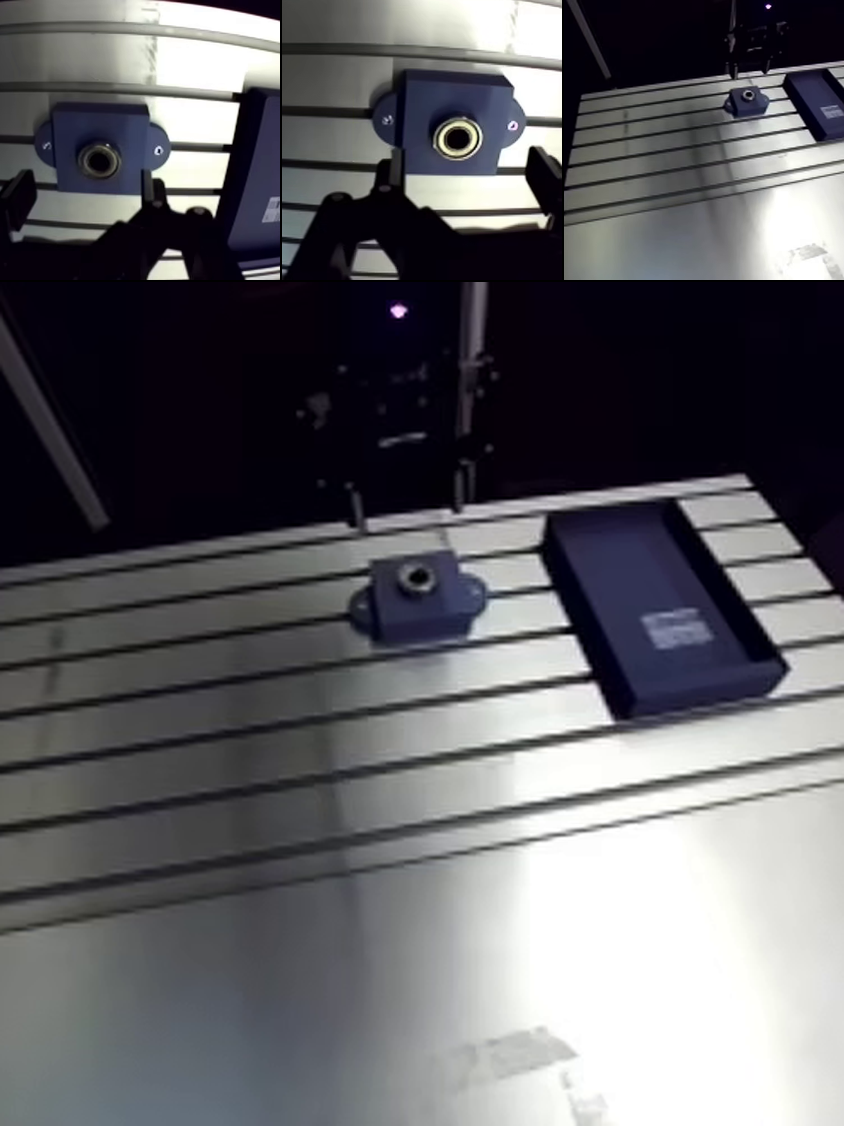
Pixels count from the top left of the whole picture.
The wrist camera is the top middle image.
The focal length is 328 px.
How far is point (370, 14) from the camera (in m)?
0.21
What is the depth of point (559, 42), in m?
0.23
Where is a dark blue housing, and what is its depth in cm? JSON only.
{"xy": [456, 96], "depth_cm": 21.8}
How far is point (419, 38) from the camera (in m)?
0.22
